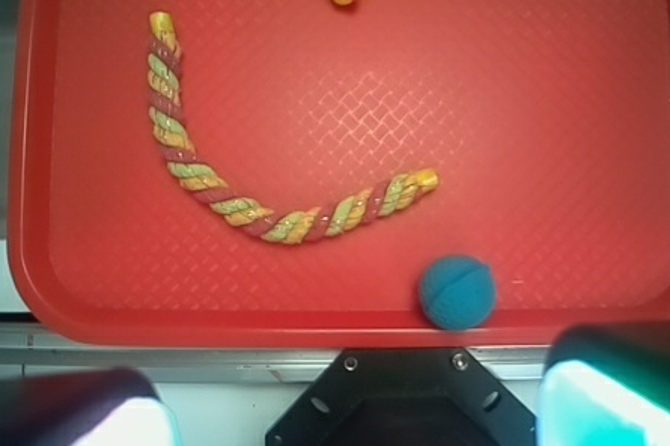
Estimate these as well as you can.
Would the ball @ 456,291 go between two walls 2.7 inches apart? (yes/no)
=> yes
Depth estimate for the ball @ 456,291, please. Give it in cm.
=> 24.5
